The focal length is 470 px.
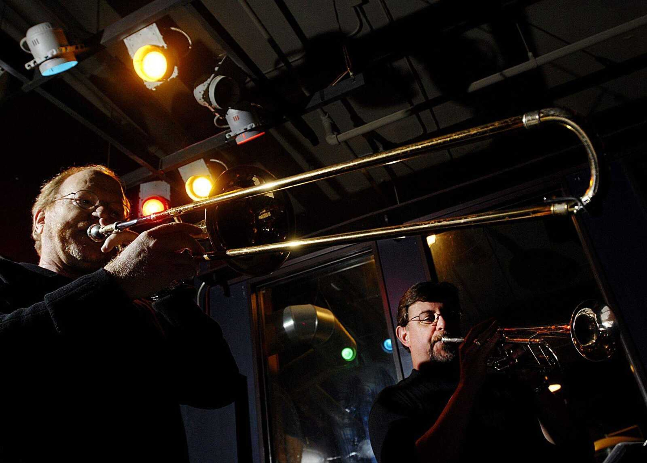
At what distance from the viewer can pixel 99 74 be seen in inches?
142

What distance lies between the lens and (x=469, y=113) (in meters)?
4.00

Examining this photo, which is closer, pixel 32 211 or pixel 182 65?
pixel 32 211

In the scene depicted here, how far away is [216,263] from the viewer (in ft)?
15.9

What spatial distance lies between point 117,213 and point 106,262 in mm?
219

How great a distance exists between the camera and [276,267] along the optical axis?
6.52 ft

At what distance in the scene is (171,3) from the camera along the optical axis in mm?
2875

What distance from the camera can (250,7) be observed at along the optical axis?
3217mm

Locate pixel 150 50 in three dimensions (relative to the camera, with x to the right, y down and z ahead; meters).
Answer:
(-1.17, -1.23, 3.20)

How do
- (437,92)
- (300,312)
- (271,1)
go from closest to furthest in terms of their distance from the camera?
(271,1) < (437,92) < (300,312)

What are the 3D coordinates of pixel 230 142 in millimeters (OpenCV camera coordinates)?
(-728, -701, 3693)

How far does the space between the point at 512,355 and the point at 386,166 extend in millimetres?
2167

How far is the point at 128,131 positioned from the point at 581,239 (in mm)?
3683

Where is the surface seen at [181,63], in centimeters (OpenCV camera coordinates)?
(-103, -123, 344)

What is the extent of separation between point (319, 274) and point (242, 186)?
2580mm

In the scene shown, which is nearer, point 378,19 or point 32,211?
point 32,211

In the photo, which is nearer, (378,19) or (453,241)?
(378,19)

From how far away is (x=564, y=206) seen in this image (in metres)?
1.09

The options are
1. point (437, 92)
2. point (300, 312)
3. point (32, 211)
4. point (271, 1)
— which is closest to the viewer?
point (32, 211)

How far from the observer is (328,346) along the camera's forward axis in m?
4.74

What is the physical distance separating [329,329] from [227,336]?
1.02 metres

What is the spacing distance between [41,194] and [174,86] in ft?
6.18

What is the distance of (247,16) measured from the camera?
3.28 m
